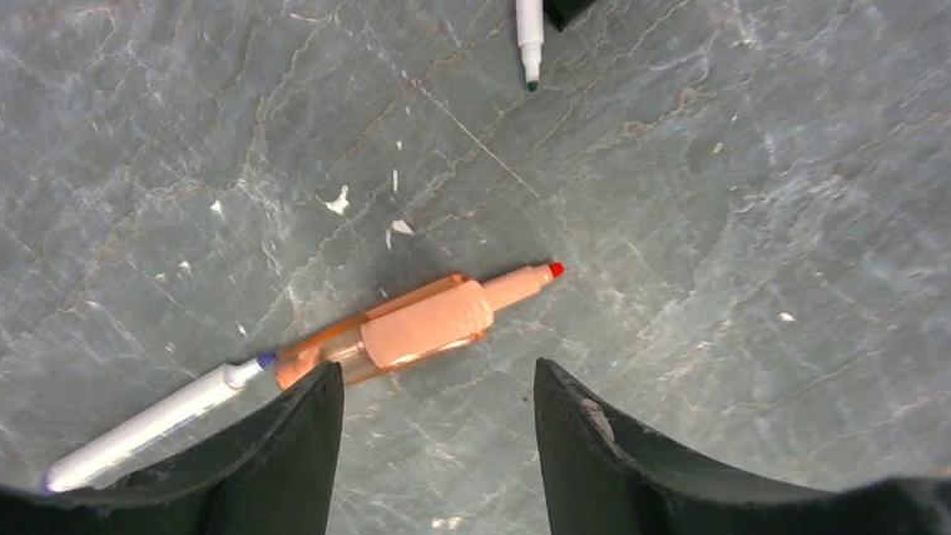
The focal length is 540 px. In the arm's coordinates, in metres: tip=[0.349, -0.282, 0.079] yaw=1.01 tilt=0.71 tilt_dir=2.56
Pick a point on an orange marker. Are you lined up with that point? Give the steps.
Orange marker: at (419, 328)
Where the gripper would land if lowered straight down: (436, 328)
Gap right in the picture: about -0.007 m
Gap up in the picture: about -0.001 m
Picture right, in the arm's axes = (cos(yaw), sin(yaw)) = (cos(1.01), sin(1.01)) = (0.532, 0.847)
Picture up, in the arm's axes = (-sin(yaw), cos(yaw)) = (-0.847, 0.532)
Move = gap right * picture right + gap up * picture up = -0.007 * (0.532, 0.847) + (-0.001) * (-0.847, 0.532) = (-0.003, -0.006) m
Goal = tip + move = (0.349, -0.282) + (-0.003, -0.006) = (0.346, -0.288) m
Length of the move = sqrt((-0.003)^2 + (-0.006)^2) = 0.007 m
Lined up (within 0.02 m)? 0.007 < 0.02, so yes
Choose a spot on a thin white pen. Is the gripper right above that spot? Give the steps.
Thin white pen: at (149, 427)
Where the gripper would land if lowered straight down: (436, 328)
Gap right in the picture: about -0.115 m
Gap up in the picture: about -0.041 m
Picture right, in the arm's axes = (cos(yaw), sin(yaw)) = (cos(1.01), sin(1.01)) = (0.532, 0.847)
Picture up, in the arm's axes = (-sin(yaw), cos(yaw)) = (-0.847, 0.532)
Move = gap right * picture right + gap up * picture up = -0.115 * (0.532, 0.847) + (-0.041) * (-0.847, 0.532) = (-0.026, -0.119) m
Goal = tip + move = (0.349, -0.282) + (-0.026, -0.119) = (0.323, -0.401) m
Length of the move = sqrt((-0.026)^2 + (-0.119)^2) = 0.122 m
Lined up (within 0.02 m)? 0.122 >= 0.02, so no
